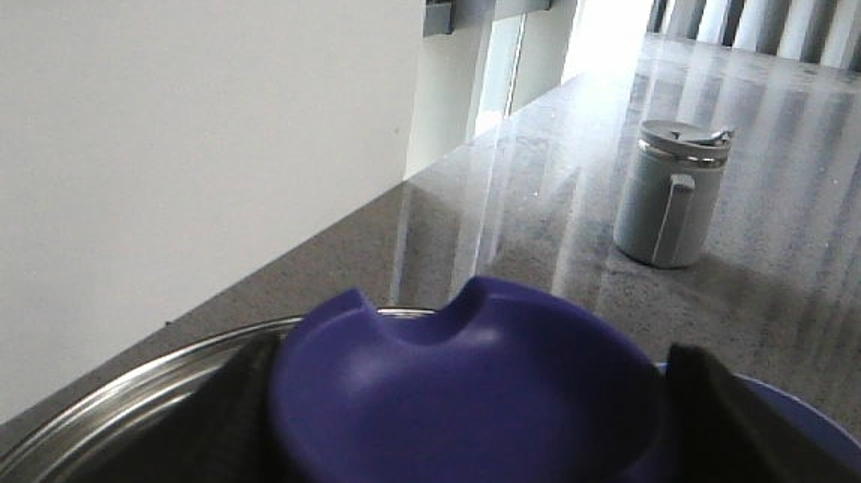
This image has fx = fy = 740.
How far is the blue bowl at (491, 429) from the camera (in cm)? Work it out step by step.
Physical size ≈ 5.2 cm
Edges: (274, 376), (673, 460)
Size in pixels = √((673 - 274)² + (460 - 376)²) = 408 px
Distance from the camera = focal length · physical size / size in pixels = 740 · 5.2 / 408 = 9.4 cm
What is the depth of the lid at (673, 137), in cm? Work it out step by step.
Physical size ≈ 8.0 cm
Edges: (640, 133), (729, 146)
Size in pixels = √((729 - 640)² + (146 - 133)²) = 90 px
Distance from the camera = focal length · physical size / size in pixels = 740 · 8.0 / 90 = 65.8 cm
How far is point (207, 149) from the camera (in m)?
0.478
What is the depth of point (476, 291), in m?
0.120
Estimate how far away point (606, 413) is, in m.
0.103
